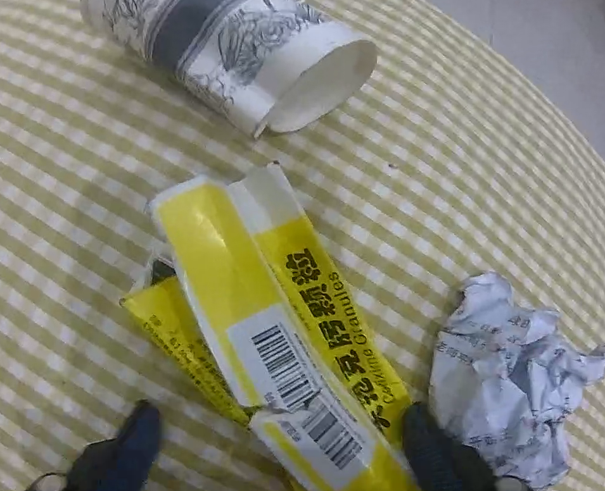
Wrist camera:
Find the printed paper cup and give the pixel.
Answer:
(229, 40)
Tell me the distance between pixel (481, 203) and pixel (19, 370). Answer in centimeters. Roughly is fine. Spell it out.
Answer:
fifteen centimetres
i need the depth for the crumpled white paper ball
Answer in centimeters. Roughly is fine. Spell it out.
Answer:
ten centimetres
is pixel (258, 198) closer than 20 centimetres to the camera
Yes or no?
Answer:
yes
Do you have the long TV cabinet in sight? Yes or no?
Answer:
no
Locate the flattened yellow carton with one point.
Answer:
(280, 370)
